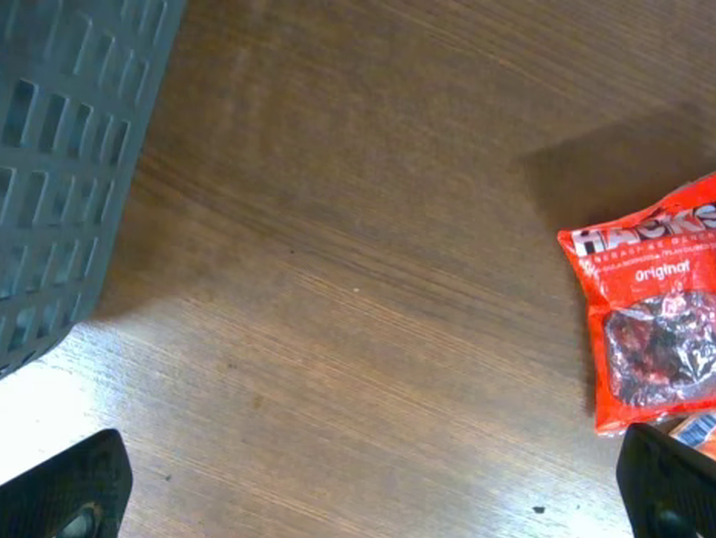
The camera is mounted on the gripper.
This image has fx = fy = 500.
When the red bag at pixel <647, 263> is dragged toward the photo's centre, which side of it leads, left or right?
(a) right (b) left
(b) left
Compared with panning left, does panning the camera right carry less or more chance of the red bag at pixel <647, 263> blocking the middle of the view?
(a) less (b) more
(b) more
